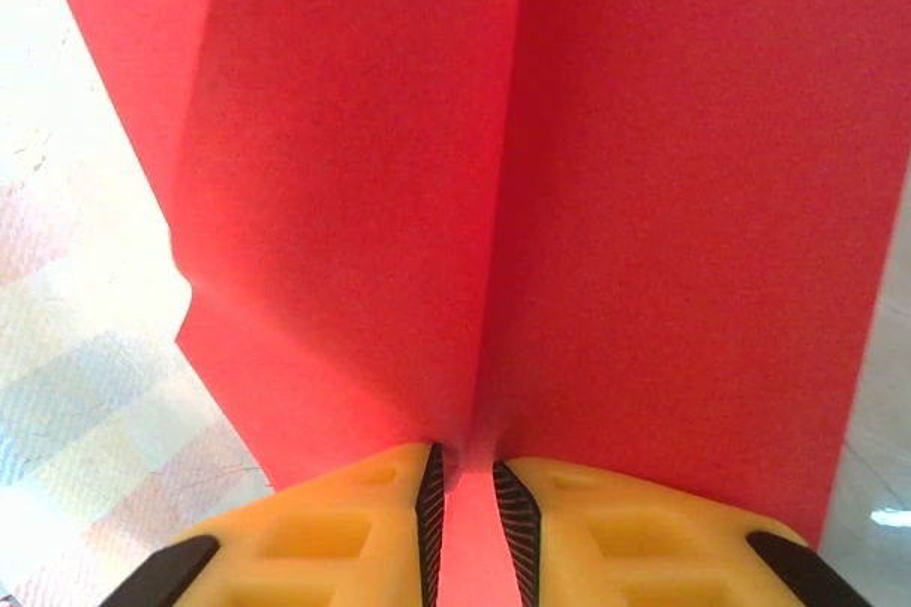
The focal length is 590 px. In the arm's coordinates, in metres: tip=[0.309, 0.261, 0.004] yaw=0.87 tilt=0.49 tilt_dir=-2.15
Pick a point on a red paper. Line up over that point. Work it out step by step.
Red paper: at (707, 81)
Going straight down, the gripper lands at: (481, 471)
Offset right in the picture ~ 0.024 m
Offset up in the picture ~ 0.063 m
Picture right, in the arm's axes = (cos(yaw), sin(yaw)) = (cos(0.87), sin(0.87)) = (0.645, 0.764)
Picture up, in the arm's axes = (-sin(yaw), cos(yaw)) = (-0.764, 0.645)
Move = offset right * picture right + offset up * picture up = 0.024 * (0.645, 0.764) + 0.063 * (-0.764, 0.645) = (-0.033, 0.059) m
Goal = tip + move = (0.309, 0.261) + (-0.033, 0.059) = (0.276, 0.320) m
Length of the move = sqrt((-0.033)**2 + 0.059**2) = 0.068 m
Lined up before the move (within 0.02 m)? 0.068 >= 0.02, so no
